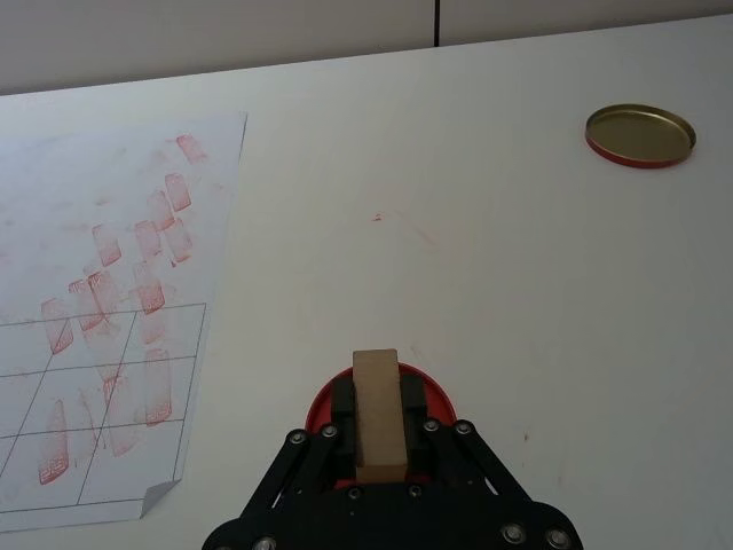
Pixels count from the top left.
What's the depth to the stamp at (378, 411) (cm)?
It's 15.7 centimeters away.
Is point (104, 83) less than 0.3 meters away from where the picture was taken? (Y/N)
N
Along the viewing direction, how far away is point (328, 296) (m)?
It's roughly 0.249 meters from the lens.
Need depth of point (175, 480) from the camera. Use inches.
Approximately 7.6 inches.
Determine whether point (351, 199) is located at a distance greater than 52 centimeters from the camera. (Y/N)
N
